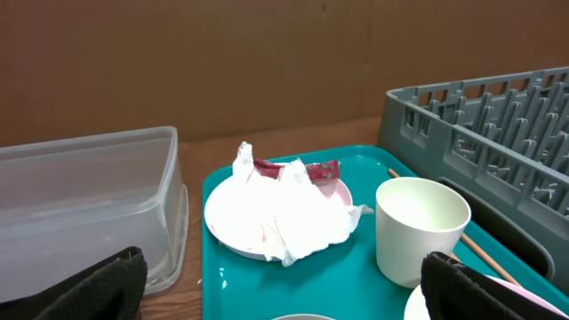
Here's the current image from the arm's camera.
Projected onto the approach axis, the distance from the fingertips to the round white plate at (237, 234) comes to 19.7 cm.
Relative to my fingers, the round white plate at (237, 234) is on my left.
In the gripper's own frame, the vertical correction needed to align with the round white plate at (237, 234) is 15.5 cm down.
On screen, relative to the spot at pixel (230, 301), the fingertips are higher.
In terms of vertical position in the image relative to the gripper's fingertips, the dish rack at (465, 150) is further up.
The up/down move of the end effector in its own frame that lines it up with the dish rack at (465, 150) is 7.2 cm down.
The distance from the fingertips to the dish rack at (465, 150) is 34.7 cm.
